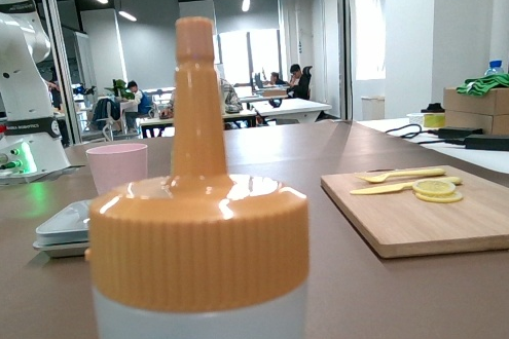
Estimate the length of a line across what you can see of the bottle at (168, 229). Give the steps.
Real size ≈ 4.4 cm
Opposite edges: (91, 229), (307, 229)
Apparent size = 307 - 91 = 216 px
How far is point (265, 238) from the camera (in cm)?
7.5
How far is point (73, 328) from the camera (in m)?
0.334
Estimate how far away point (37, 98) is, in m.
0.993
